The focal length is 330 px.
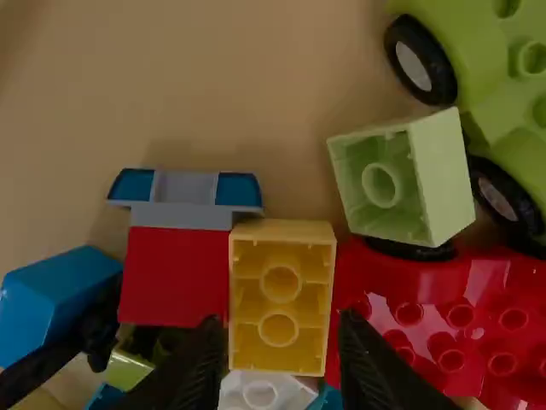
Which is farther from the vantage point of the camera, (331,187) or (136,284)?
(331,187)

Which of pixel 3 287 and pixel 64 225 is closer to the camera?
pixel 3 287

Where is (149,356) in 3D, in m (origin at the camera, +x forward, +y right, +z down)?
(0.113, -0.045, 0.051)

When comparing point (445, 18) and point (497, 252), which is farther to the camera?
point (497, 252)

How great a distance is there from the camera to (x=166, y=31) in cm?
10.9

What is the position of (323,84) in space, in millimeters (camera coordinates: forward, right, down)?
(111, 14, -41)

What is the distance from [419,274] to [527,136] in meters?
0.05

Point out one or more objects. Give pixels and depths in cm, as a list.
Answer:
- yellow-orange block [281,277]: 10.3 cm
- light green block [405,179]: 8.7 cm

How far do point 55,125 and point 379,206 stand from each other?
0.12 meters

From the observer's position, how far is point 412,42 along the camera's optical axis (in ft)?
0.29

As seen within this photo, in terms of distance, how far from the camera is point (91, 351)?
112mm

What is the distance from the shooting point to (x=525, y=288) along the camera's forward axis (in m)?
0.10

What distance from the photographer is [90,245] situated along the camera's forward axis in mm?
128

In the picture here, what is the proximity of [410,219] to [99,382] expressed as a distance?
0.484 ft

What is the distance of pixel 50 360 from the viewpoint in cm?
9.5

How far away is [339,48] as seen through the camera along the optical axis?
0.11 metres

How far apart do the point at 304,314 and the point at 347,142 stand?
54mm

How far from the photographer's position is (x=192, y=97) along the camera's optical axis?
4.49 inches
